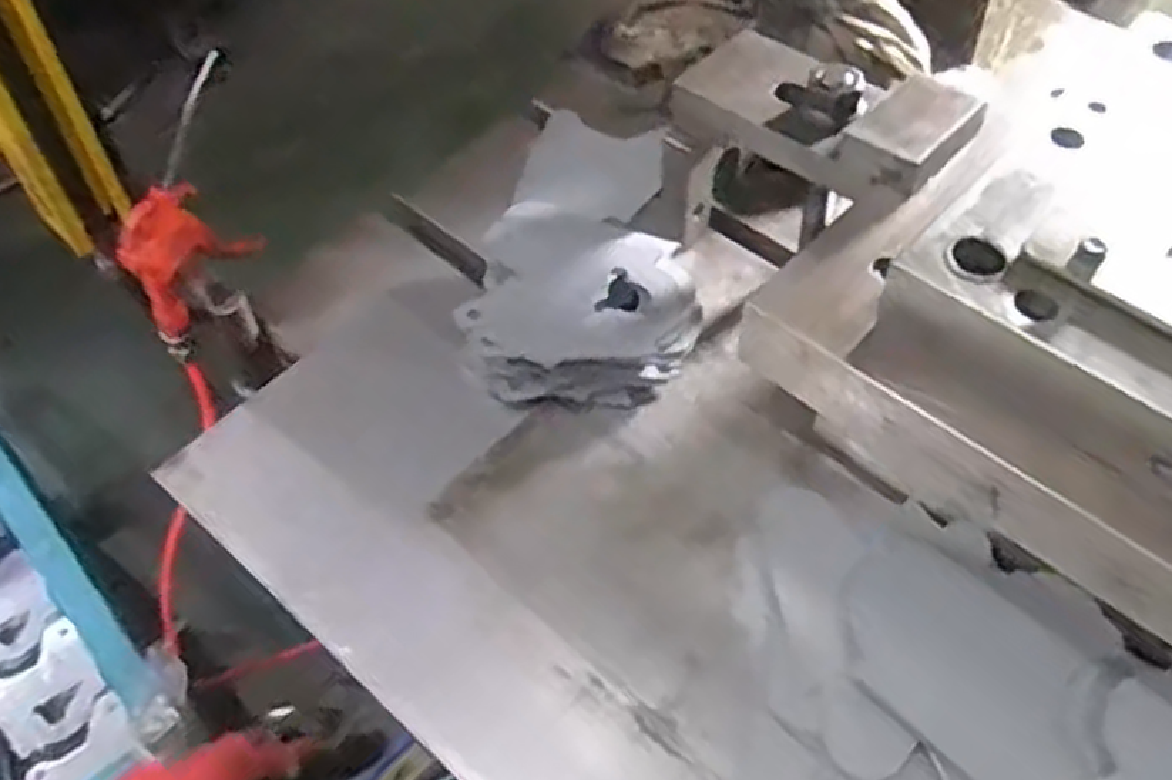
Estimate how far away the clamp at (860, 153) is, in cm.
67.0
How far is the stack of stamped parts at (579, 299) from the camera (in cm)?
73.0
